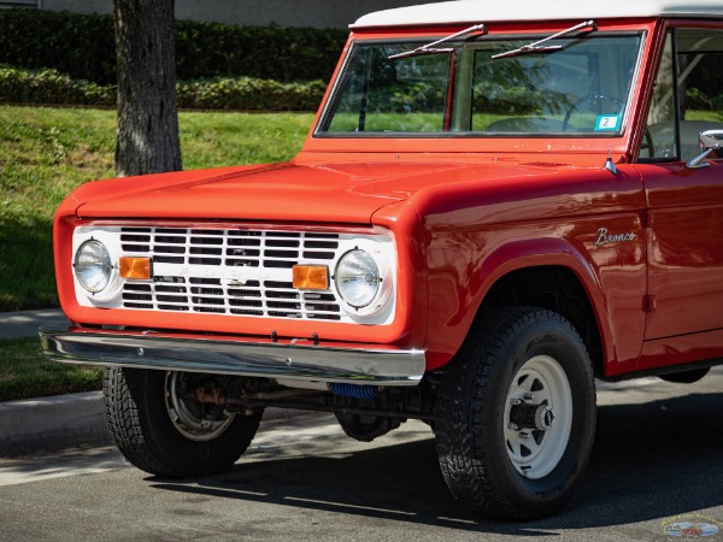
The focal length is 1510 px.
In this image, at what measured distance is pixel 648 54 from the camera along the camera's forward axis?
22.7ft

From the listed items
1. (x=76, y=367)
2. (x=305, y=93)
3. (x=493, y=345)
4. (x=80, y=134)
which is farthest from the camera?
(x=305, y=93)

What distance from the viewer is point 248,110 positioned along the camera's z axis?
63.1 feet

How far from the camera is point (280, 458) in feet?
24.8

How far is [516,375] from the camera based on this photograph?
19.6 feet

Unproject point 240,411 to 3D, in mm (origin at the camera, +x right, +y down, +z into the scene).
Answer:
(-532, 616, 6637)

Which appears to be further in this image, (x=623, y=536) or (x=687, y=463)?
(x=687, y=463)

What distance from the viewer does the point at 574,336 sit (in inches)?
244

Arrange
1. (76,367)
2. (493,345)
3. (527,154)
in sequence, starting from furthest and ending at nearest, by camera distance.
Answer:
(76,367)
(527,154)
(493,345)

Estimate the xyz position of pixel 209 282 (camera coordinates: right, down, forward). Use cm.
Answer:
(-61, 5, 609)

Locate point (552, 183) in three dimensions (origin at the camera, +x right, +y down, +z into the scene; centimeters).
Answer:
(79, -36, 623)

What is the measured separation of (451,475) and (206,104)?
13.5 m

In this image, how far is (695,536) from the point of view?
588 cm

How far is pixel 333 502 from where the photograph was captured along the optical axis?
6.53 m

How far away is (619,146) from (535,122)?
22.4 inches

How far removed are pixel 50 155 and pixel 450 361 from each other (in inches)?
414

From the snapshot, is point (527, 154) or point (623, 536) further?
point (527, 154)

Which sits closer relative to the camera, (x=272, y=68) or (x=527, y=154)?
(x=527, y=154)

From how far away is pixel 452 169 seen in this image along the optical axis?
6613 mm

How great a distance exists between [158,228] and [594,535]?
214 cm

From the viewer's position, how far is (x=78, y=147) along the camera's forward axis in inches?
631

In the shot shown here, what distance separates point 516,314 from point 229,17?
1638 cm

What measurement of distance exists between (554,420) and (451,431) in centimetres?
61
